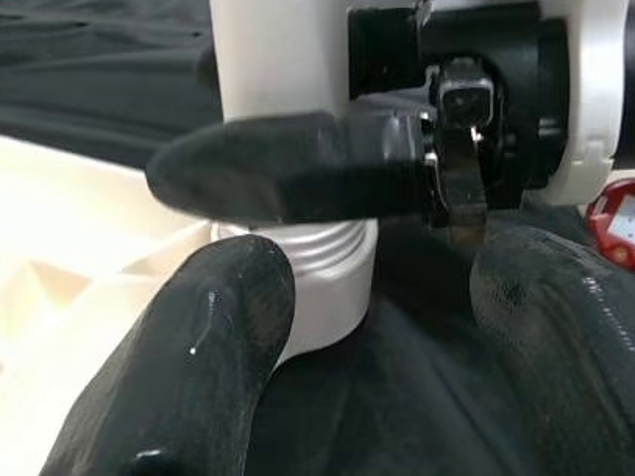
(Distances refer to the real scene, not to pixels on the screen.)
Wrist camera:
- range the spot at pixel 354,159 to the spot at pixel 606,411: 9 centimetres
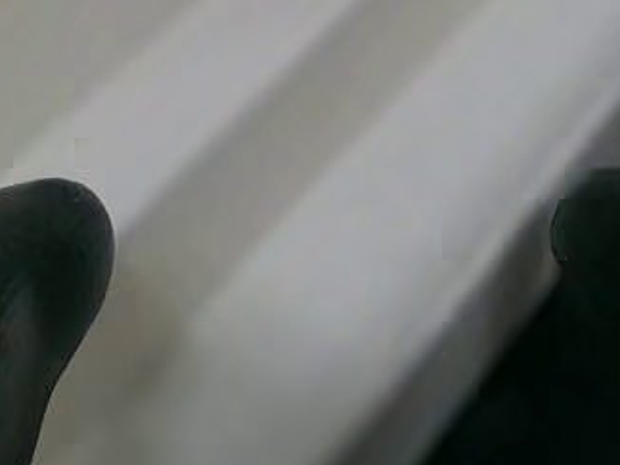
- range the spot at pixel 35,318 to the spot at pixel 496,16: 9 centimetres
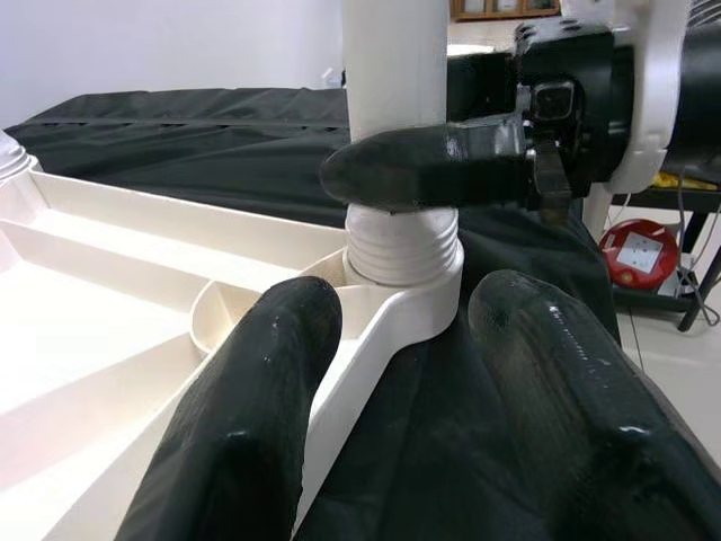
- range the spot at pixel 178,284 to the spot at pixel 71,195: 15 centimetres
